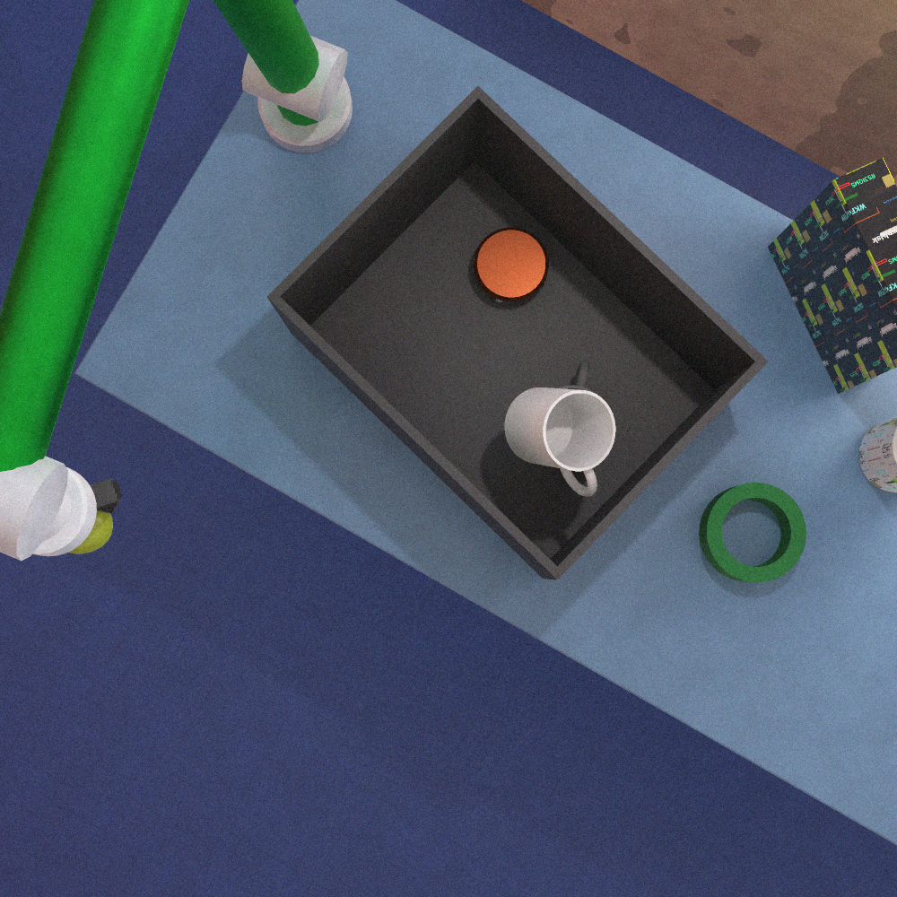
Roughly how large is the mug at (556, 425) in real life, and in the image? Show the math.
Actual span ≈ 11.3 cm
Edge pixels: (515, 399), (606, 456)
Span in the image = sqrt((606 - 515)^2 + (456 - 399)^2) = 107 px
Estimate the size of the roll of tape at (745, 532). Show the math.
Actual span ≈ 11.6 cm
Edge pixels: (699, 532), (805, 532)
Span in the image = 805 - 699 = 106 px
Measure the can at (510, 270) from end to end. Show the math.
Actual span ≈ 8.7 cm
Edge pixels: (510, 228), (510, 305)
Span in the image = 305 - 228 = 77 px
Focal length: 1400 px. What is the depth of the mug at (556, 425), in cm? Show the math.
Distance = focal length * actual span / span in the image = 1400 * 11.3 / 107 = 147.9 cm
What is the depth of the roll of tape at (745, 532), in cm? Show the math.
Distance = focal length * actual span / span in the image = 1400 * 11.6 / 106 = 153.2 cm
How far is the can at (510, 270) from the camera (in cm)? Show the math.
Distance = focal length * actual span / span in the image = 1400 * 8.7 / 77 = 158.2 cm
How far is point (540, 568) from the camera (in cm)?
143.8
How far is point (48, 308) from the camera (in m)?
1.020
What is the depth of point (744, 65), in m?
2.106
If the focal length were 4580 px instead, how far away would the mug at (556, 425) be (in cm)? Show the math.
Distance = focal length * actual span / span in the image = 4580 * 11.3 / 107 = 483.7 cm
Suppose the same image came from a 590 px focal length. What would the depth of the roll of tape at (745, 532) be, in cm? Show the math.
Distance = focal length * actual span / span in the image = 590 * 11.6 / 106 = 64.6 cm
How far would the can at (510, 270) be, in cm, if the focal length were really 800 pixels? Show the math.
Distance = focal length * actual span / span in the image = 800 * 8.7 / 77 = 90.4 cm
